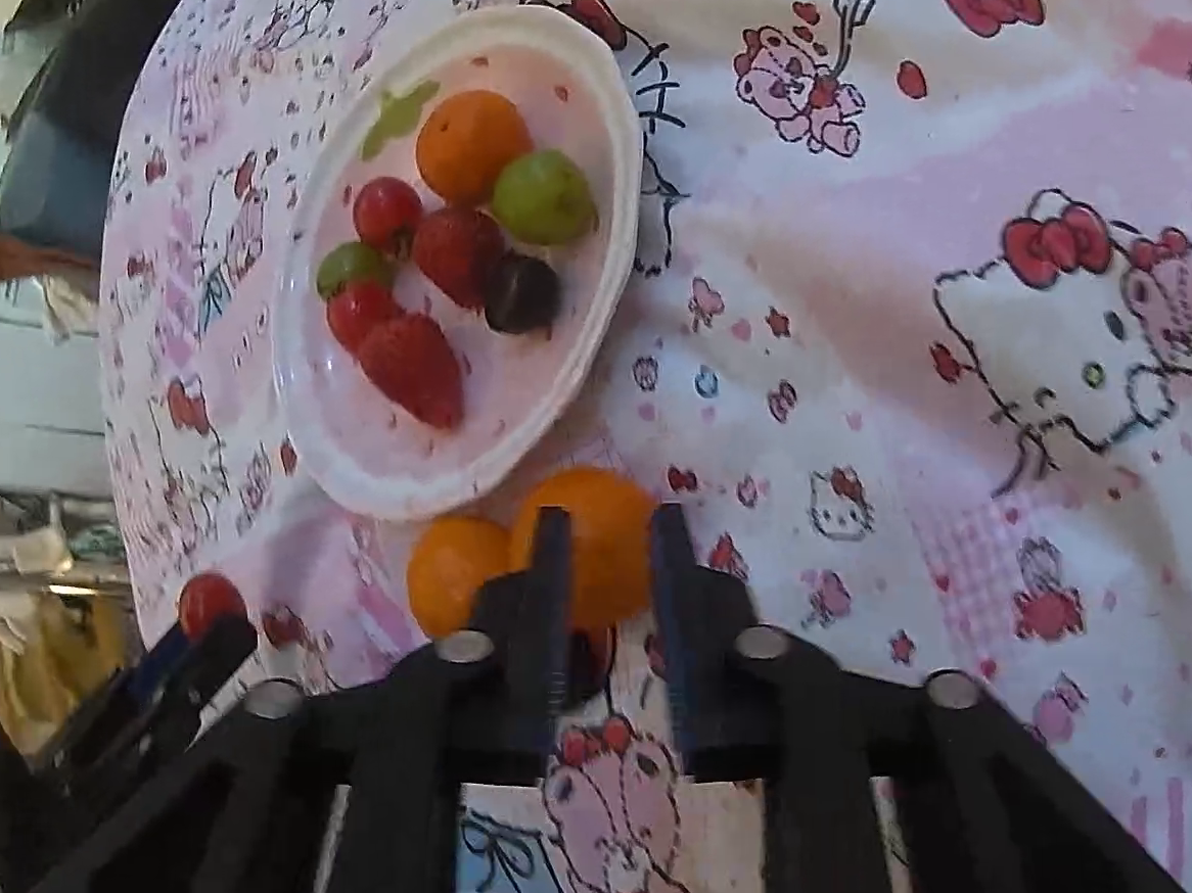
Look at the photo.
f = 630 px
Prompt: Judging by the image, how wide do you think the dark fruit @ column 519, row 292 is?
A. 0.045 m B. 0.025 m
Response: B. 0.025 m

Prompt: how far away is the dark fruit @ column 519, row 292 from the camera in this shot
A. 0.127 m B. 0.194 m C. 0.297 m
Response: B. 0.194 m

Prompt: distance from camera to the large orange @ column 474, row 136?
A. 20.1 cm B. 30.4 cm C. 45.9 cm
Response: A. 20.1 cm

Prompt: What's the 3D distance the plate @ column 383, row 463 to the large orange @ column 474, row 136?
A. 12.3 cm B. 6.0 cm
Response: A. 12.3 cm

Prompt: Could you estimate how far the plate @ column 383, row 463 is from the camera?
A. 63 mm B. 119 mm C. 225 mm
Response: C. 225 mm

